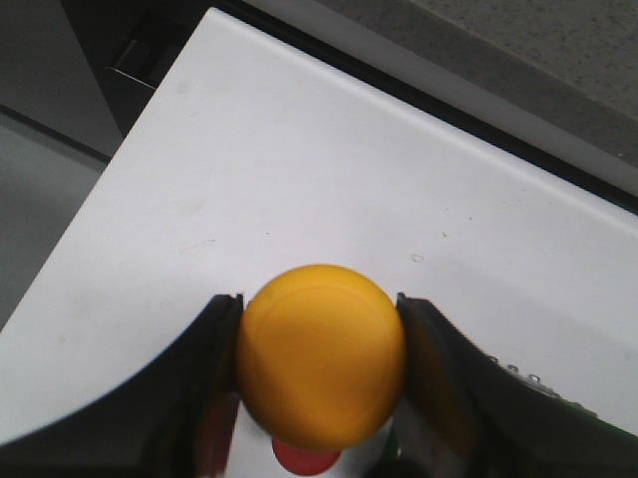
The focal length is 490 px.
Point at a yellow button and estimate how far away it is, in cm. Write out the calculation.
Location: (322, 339)
Endpoints: (320, 265), (320, 449)
Apparent span = 449 - 265 = 184 px
Actual span ~ 3.9 cm
Depth = focal length * actual span / apparent span = 490 * 3.9 / 184 = 10.4 cm
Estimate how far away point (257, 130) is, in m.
0.37
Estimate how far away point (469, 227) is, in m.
0.38
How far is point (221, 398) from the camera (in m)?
0.09
